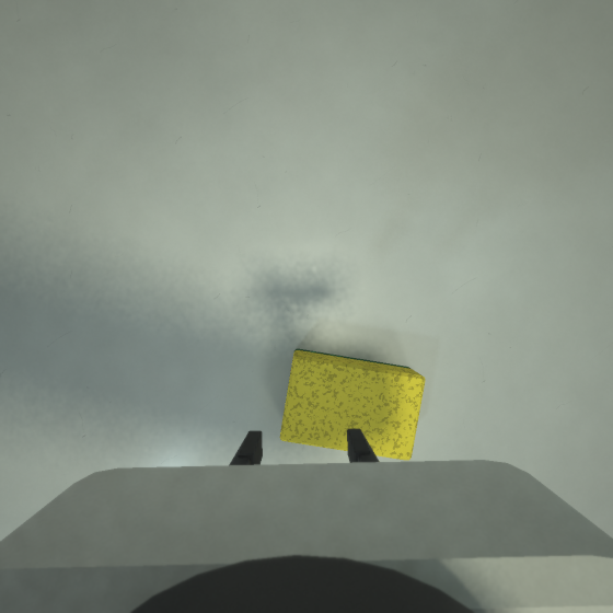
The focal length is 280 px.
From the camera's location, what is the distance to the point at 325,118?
22.3cm

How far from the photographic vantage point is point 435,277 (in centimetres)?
22.8

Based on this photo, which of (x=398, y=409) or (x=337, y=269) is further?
(x=337, y=269)

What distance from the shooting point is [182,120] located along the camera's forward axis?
8.71 inches

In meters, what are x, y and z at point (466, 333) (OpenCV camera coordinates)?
(0.131, 0.022, 0.230)

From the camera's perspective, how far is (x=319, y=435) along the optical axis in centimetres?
20.0

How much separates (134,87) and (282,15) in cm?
12.9

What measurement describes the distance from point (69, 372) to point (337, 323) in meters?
0.218

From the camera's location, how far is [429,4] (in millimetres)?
222

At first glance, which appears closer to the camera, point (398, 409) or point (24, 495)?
point (398, 409)

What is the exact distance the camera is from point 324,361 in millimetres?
199

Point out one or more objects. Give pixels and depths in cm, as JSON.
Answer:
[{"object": "sponge", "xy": [351, 403], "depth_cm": 20.0}]

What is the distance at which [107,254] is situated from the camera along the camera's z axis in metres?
0.223

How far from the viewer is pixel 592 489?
0.236m

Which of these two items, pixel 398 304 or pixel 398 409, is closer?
pixel 398 409

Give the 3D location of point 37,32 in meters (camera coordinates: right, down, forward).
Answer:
(-0.207, -0.211, 0.217)

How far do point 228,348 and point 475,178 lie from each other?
0.241 meters

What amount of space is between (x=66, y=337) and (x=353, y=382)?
0.227 meters
